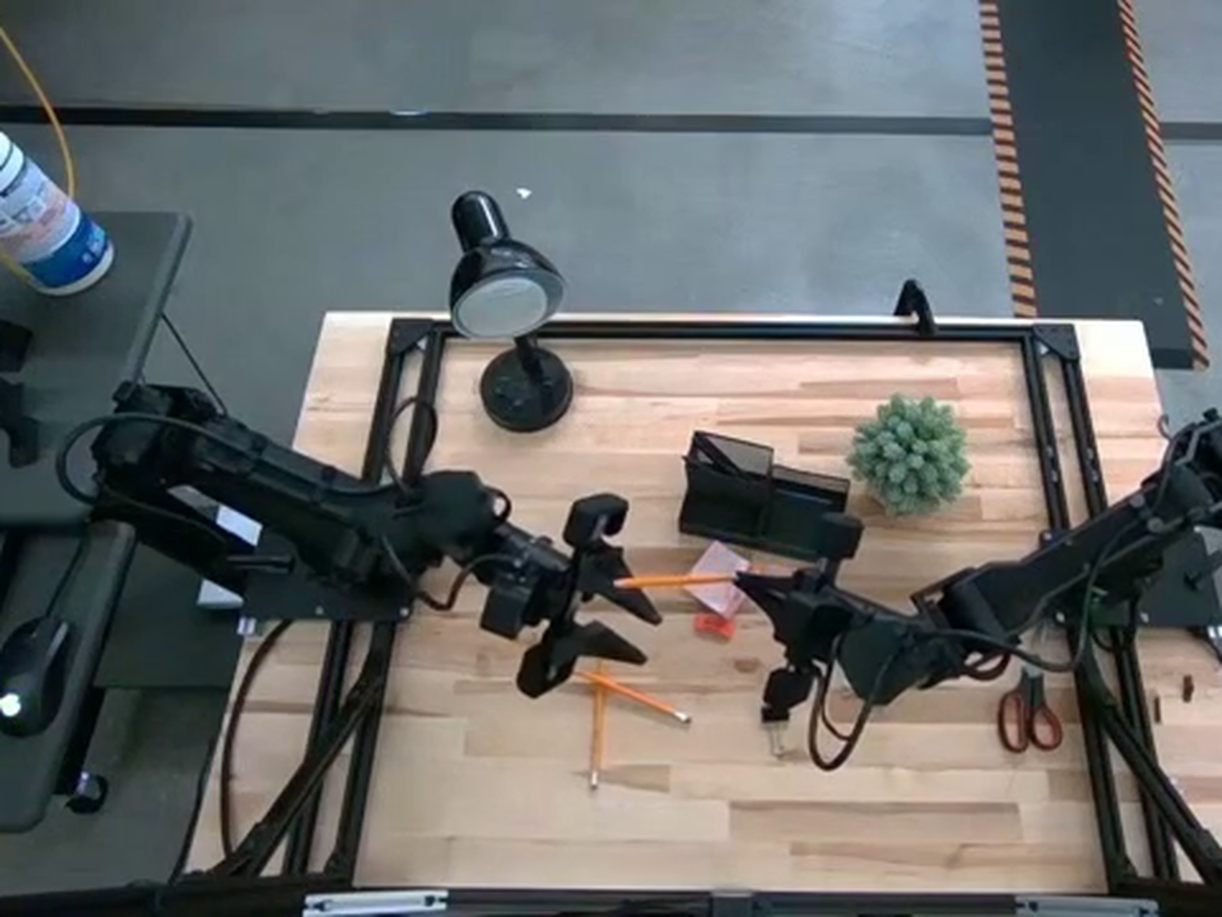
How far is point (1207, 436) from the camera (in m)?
0.690
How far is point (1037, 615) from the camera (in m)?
0.661
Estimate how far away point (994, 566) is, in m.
0.681
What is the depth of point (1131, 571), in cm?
87.4
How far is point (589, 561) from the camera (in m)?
0.670
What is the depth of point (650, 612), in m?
0.684
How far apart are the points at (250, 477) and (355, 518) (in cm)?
8.9
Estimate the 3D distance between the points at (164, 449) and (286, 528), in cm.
15.7
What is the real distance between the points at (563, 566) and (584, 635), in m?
0.063
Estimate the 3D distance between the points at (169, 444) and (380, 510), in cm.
19.0
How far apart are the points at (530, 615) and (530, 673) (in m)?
0.052
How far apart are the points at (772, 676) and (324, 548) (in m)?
0.505
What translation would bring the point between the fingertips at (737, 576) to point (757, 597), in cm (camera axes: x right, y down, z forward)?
1.9, 1.6, -2.3
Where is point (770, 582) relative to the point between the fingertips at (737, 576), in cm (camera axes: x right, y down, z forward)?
3.1, 0.1, -2.9
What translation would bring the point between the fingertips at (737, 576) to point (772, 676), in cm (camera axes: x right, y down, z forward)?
3.1, 8.2, -5.8
